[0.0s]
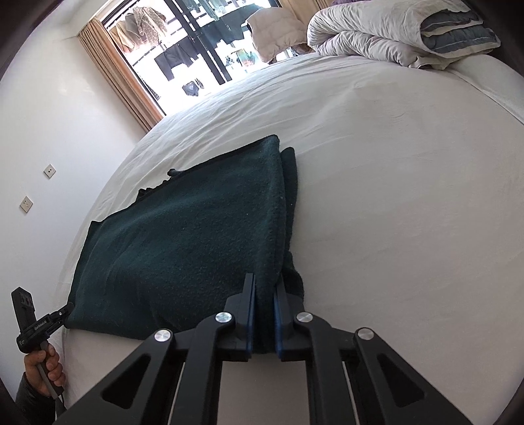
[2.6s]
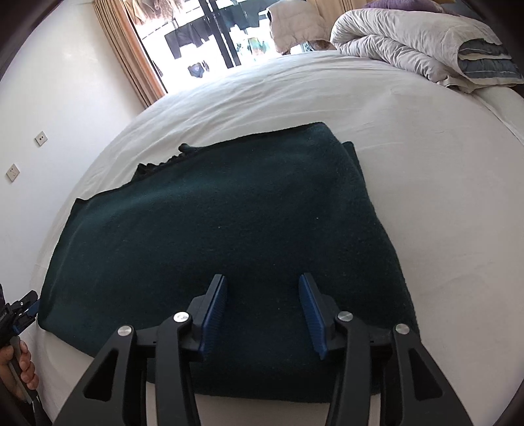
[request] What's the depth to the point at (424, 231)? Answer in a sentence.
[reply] It's about 12.4 centimetres away.
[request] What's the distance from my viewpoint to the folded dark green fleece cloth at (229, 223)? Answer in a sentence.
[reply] The depth is 15.4 centimetres.
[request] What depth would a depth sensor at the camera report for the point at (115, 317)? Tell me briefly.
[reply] 12.6 centimetres.
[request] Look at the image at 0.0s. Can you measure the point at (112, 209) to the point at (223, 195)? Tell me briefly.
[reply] roughly 44.5 centimetres
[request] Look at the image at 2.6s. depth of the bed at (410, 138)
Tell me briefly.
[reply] Roughly 19.4 centimetres.
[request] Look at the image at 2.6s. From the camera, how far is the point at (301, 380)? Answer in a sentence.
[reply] It's roughly 8.1 centimetres from the lens.
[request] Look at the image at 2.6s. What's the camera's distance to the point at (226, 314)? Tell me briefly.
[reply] 11.3 centimetres, roughly.
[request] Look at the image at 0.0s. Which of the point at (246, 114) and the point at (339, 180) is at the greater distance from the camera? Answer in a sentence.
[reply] The more distant is the point at (246, 114).
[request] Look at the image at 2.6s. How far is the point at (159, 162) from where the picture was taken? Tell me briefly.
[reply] Roughly 31.4 centimetres.
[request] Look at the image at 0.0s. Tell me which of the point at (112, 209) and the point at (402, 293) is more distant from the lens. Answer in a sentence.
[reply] I think the point at (112, 209).
